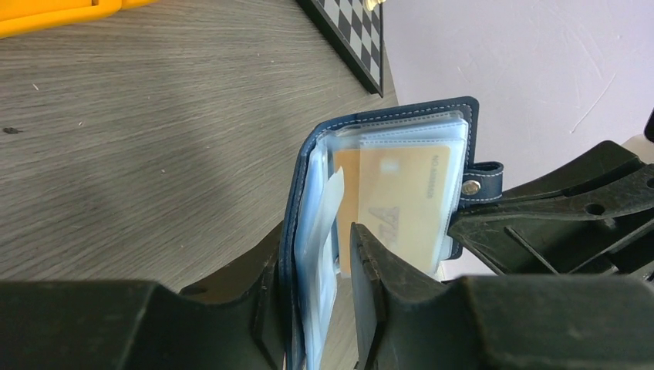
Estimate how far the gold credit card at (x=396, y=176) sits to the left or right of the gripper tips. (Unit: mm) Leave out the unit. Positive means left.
-37
